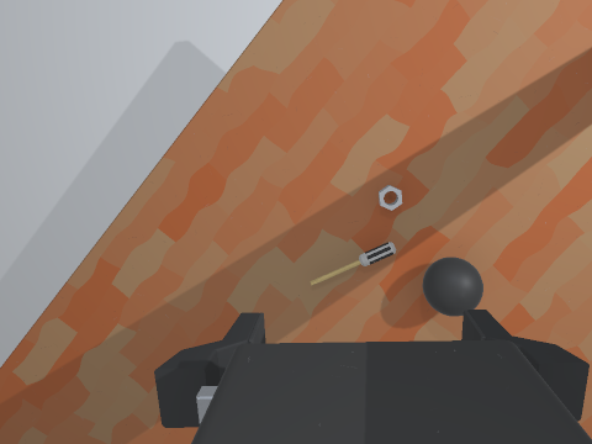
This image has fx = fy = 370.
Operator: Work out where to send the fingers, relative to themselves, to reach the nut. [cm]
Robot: right by 5.8 / up by 0.6 / forward by 27.4
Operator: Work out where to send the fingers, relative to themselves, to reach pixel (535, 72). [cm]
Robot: right by 21.3 / up by 14.8 / forward by 29.1
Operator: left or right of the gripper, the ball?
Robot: right
